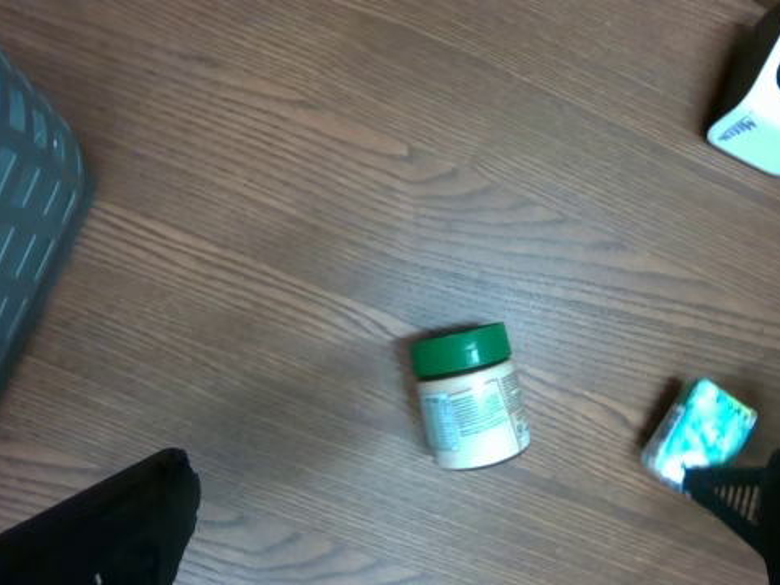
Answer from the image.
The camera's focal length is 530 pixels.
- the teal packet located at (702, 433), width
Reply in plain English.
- The physical width of the teal packet located at (702, 433) comes out to 5.5 cm.
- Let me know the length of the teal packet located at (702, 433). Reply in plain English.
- In real life, the teal packet located at (702, 433) is about 8.1 cm long.
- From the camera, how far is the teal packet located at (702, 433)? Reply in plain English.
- The picture puts the teal packet located at (702, 433) at a depth of 38.6 cm.
